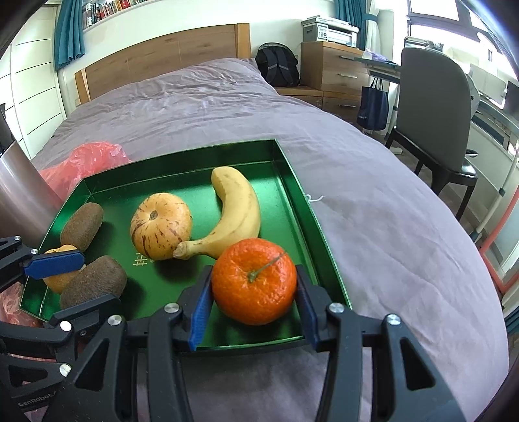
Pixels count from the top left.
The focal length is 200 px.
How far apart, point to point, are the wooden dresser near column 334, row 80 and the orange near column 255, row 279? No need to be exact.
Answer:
about 64 inches
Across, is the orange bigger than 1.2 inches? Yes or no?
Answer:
yes
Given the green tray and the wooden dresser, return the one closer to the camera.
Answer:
the green tray
